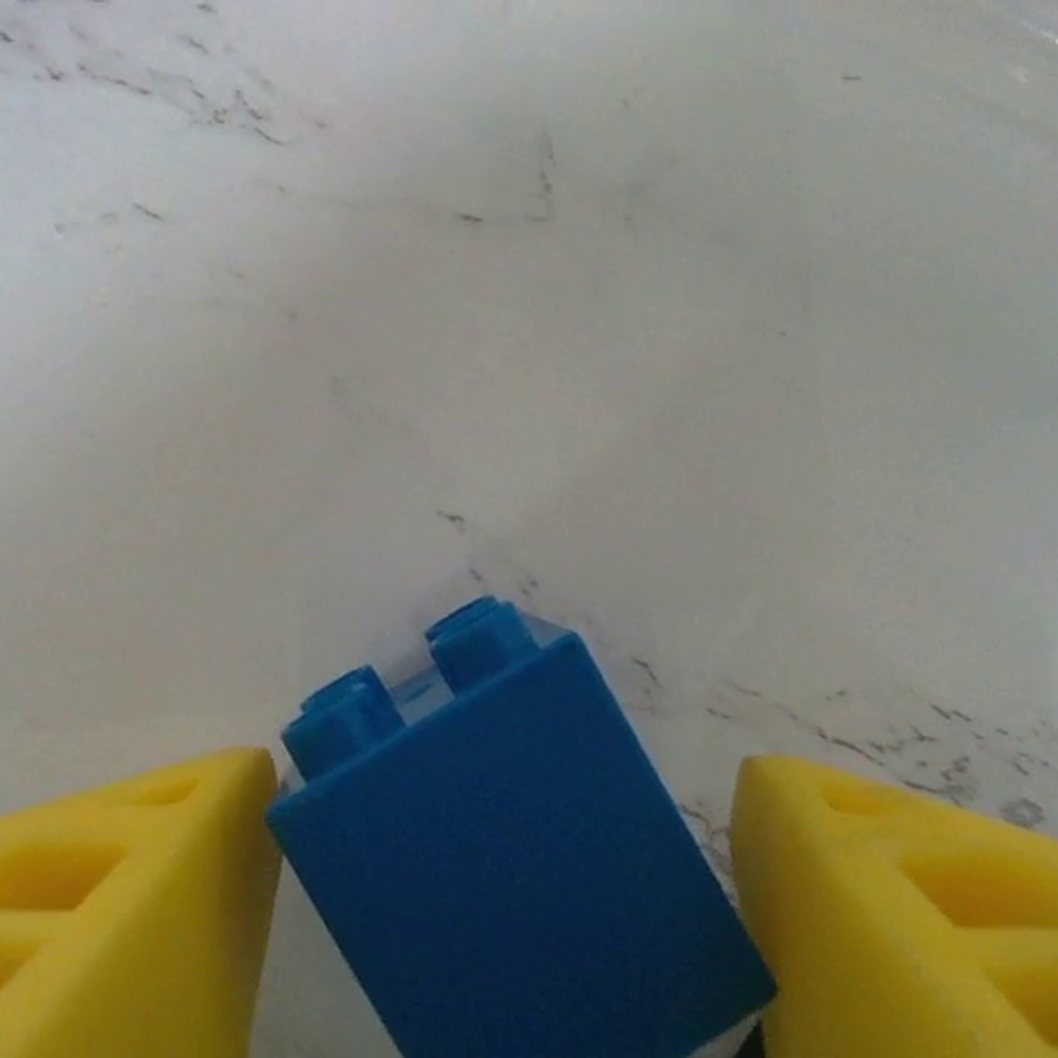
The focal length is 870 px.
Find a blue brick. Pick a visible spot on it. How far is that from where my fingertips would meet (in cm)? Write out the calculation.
Where the fingertips would meet: at (506, 794), depth ~ 9.5 cm
Blue brick: at (512, 871), depth ~ 7.6 cm
Forward = object depth - fingertip depth = 7.6 - 9.5 = -1.9 cm
Right of the fingertips ~ 0.0 cm
Down from the fingertips ~ 0.1 cm
Total distance = sqrt(forward**2 + right**2 + down**2) = sqrt((-1.9)**2 + 0.0**2 + 0.1**2) = 1.9 cm
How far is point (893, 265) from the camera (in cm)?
11.5
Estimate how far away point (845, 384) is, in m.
0.114
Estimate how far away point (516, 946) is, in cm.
7.6
